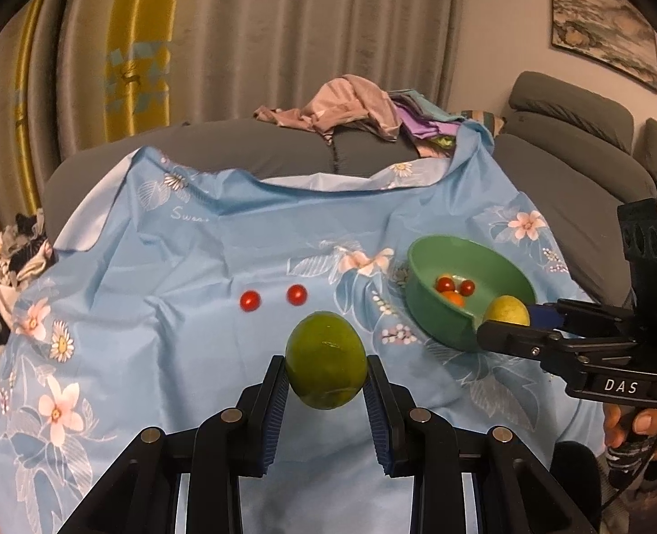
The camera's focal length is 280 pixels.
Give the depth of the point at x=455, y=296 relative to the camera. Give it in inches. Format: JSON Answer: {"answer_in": 14.0}
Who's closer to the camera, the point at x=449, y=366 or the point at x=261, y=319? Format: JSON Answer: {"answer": "point at x=449, y=366"}
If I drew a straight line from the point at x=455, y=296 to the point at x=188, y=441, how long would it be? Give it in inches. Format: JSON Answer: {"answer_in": 14.4}
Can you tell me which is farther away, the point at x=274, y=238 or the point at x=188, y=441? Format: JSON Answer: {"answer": "point at x=274, y=238"}
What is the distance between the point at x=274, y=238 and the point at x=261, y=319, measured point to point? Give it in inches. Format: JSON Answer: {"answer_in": 8.0}
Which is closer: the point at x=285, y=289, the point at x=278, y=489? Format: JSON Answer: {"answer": "point at x=278, y=489"}
